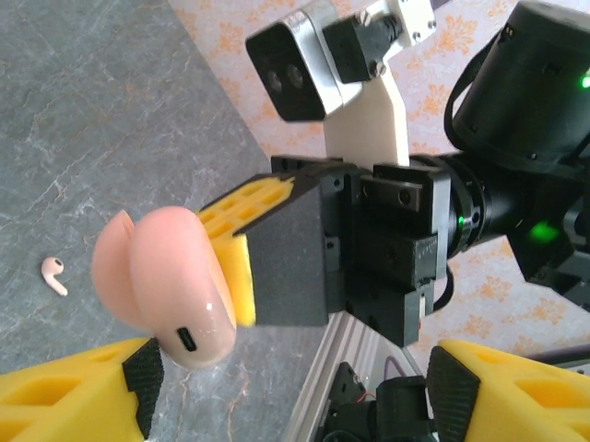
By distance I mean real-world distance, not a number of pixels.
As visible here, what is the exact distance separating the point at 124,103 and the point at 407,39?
38.7 centimetres

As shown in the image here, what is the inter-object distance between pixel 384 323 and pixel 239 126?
52.5 cm

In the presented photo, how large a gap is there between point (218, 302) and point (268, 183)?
71mm

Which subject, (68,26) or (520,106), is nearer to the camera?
(520,106)

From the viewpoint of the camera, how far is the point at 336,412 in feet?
1.606

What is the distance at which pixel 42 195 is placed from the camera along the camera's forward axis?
0.313 m

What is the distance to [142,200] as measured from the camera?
0.396m

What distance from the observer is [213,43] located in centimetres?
65.9

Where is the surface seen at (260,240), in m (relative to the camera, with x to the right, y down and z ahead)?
(-0.010, 0.006, 0.123)

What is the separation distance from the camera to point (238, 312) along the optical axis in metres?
0.124

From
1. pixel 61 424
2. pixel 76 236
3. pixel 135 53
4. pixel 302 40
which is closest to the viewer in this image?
pixel 61 424

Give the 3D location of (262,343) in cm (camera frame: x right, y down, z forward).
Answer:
(-3.5, 15.3, 45.2)

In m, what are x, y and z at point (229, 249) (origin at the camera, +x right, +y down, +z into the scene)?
(-0.020, 0.009, 0.119)

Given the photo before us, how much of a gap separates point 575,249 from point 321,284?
0.134 meters

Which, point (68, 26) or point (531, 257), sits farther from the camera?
point (68, 26)

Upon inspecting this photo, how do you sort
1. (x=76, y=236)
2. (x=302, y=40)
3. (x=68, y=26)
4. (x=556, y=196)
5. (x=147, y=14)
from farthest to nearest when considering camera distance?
1. (x=147, y=14)
2. (x=68, y=26)
3. (x=76, y=236)
4. (x=556, y=196)
5. (x=302, y=40)

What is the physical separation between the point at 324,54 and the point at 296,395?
17.15 inches

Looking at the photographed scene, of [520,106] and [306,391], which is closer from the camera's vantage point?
[520,106]

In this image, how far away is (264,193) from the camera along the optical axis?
0.147m

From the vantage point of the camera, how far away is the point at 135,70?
1.528 ft

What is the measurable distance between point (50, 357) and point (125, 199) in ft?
0.546

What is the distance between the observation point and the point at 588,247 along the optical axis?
17.8cm

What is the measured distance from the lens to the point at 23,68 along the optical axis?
1.134 ft
